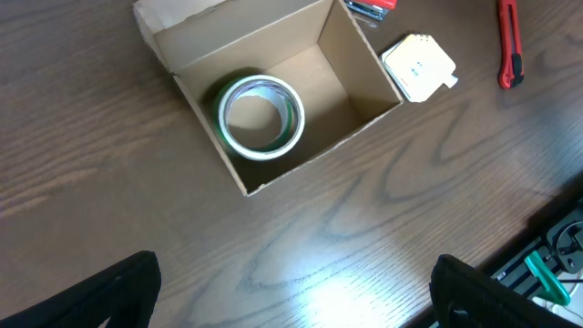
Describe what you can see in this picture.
An open cardboard box holding a roll of tape sits on a dark wooden table, with a red utility knife, a small white and tan object and part of a red and blue item nearby, black gripper fingers at the bottom edge, and some black equipment with a green part at the lower right.

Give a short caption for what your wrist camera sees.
Desk items on a wooden tabletop

Please determine how far apart the surface at x=86, y=305 and the red utility knife at pixel x=509, y=41 are. (in mm)
Straight line: 570 mm.

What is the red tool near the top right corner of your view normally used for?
It is a utility knife, used for cutting things like cardboard, paper or packaging.

I wonder if the surface at x=226, y=281 is further away from the camera than the red utility knife at pixel x=509, y=41. (yes/no)
no

